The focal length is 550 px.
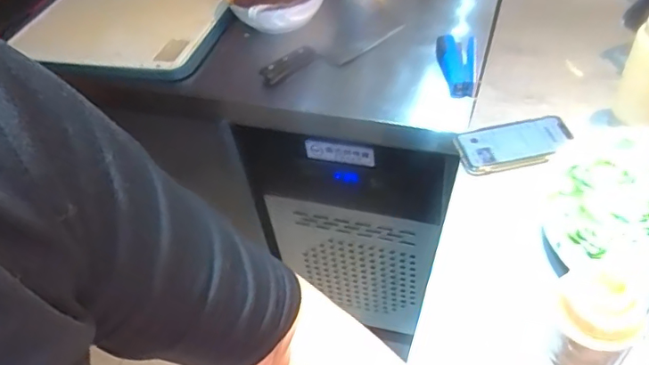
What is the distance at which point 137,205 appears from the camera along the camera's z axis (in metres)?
0.23

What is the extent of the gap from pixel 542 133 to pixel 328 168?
343 millimetres

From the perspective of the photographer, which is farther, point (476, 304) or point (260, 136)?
point (260, 136)

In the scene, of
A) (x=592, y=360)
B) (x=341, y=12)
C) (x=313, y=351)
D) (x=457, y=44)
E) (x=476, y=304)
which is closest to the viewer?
(x=313, y=351)

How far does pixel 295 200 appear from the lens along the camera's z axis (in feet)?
3.25

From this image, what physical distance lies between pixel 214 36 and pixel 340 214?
1.206 ft

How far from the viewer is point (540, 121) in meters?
0.72

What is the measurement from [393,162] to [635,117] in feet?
1.13

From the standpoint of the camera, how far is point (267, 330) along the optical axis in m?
0.32

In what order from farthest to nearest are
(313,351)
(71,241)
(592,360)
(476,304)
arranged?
(476,304) → (592,360) → (313,351) → (71,241)

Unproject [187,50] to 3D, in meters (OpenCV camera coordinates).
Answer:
(-0.225, -0.219, 0.931)

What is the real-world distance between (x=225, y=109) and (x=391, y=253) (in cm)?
39.5

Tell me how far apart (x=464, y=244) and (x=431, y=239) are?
297mm

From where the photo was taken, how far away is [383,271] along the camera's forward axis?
1037 mm

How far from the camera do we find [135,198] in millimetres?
232

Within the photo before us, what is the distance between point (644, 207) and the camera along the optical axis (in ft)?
1.76

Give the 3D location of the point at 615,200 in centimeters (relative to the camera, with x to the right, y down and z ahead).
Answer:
(30.3, 1.9, 54.6)

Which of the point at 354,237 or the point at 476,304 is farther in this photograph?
the point at 354,237

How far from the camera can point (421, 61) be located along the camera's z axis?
2.791 feet

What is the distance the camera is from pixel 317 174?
3.017 feet

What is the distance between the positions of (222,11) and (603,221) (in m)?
0.69

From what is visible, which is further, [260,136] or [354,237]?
[354,237]

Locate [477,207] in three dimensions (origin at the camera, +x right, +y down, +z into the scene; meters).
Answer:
(0.188, 0.031, 0.657)
